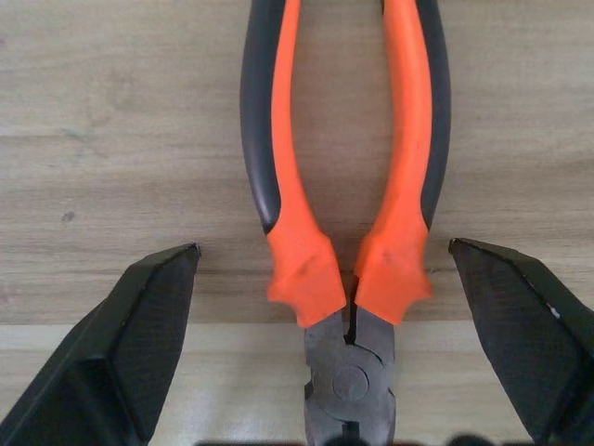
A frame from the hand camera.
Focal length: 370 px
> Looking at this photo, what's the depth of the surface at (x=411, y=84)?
8.8 centimeters
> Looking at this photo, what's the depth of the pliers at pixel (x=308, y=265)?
8.7 centimeters
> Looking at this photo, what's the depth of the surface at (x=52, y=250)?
10.9 centimeters
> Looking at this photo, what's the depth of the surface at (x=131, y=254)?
10.9 centimeters
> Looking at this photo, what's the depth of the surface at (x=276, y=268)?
8.9 centimeters
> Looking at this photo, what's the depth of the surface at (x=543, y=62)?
10.3 centimeters
